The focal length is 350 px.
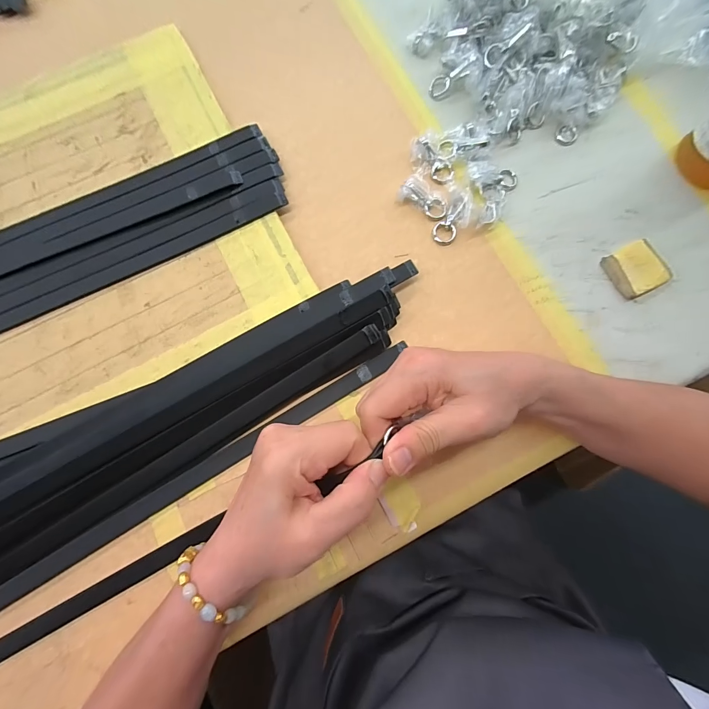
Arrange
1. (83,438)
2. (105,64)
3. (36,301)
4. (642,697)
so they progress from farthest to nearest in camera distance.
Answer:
1. (105,64)
2. (36,301)
3. (83,438)
4. (642,697)

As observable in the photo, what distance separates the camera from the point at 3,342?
309 mm

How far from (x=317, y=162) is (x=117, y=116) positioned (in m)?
0.21

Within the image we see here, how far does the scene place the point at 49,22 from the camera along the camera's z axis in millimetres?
389

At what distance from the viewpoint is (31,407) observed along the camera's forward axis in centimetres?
29.9

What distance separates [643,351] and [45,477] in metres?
0.51

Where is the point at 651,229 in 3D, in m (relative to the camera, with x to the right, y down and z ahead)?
(0.290, -0.122, 0.345)

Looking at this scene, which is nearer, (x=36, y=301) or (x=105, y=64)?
(x=36, y=301)

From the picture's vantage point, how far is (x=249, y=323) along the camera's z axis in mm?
314

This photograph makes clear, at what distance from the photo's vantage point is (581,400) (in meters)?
0.26

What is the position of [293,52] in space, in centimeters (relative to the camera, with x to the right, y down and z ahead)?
(-6.6, -32.5, 38.1)

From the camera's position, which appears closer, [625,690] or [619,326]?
[625,690]

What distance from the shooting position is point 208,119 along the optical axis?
14.07 inches

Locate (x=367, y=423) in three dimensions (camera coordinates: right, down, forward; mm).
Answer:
(8, 44, 224)

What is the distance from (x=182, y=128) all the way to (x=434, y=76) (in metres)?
0.27

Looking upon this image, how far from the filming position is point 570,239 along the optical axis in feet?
1.13

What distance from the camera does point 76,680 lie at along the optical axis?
26.2cm

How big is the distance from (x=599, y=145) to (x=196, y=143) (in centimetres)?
40.9

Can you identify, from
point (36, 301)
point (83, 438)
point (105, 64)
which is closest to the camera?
point (83, 438)

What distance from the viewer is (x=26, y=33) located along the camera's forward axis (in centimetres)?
38.4

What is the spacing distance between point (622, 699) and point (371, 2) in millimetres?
626

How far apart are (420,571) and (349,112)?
0.49 meters

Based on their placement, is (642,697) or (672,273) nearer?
(642,697)
